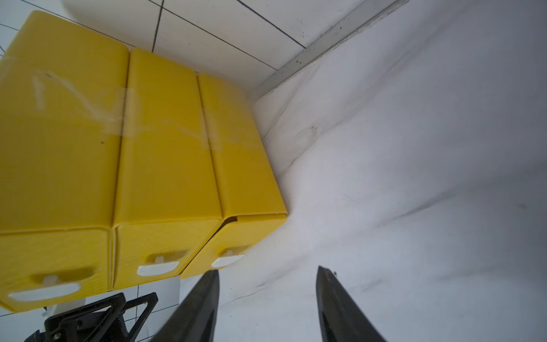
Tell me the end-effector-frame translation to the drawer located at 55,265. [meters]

left 0.148 metres, down 0.026 metres, forward 0.028 metres

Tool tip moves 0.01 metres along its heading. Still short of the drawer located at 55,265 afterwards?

yes

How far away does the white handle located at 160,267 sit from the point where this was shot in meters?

0.192 metres

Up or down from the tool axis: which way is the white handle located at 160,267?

down

